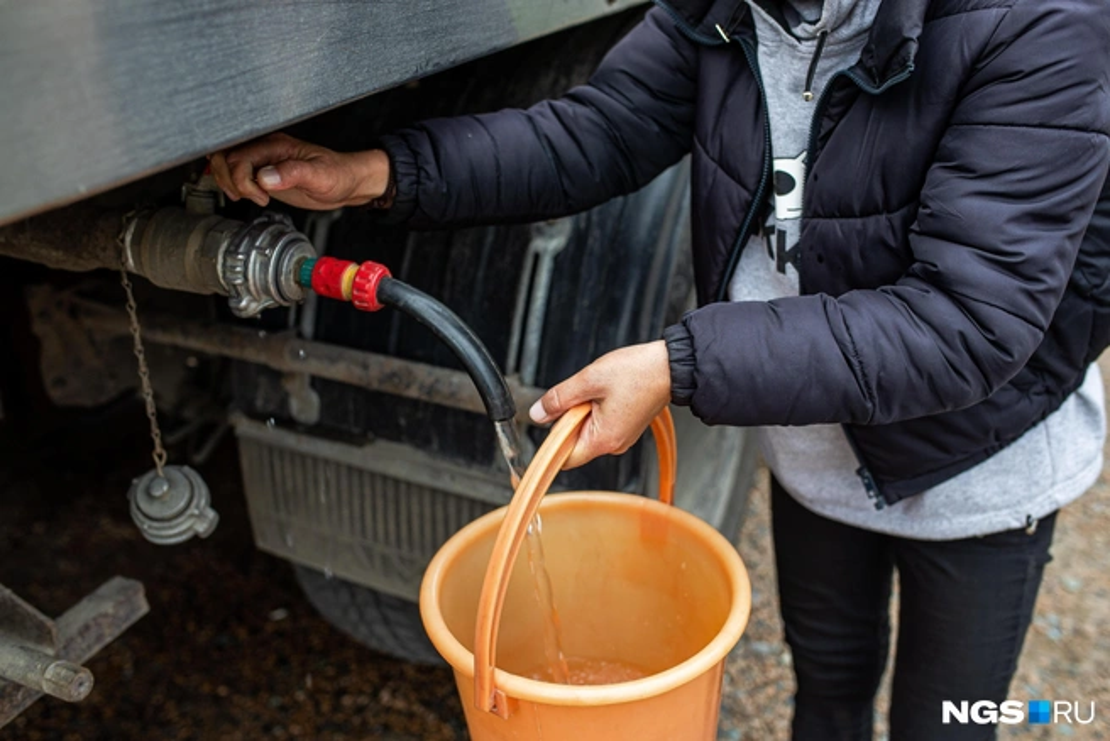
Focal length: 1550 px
Give me the depth of the pipe fitting at (264,264). The camera is 5.3 feet from the pipe fitting at (264,264).
distance from camera to the metal cap on chain at (171,506)? Maybe 6.0 feet.
the camera and the metal chain at (142,366) more than 10 feet apart? No.
Which is farther out, the surface at (1060,22) or the quilted jacket sleeve at (554,142)? The quilted jacket sleeve at (554,142) is farther.
Depth estimate for the black hose, please. That's 5.2 feet.
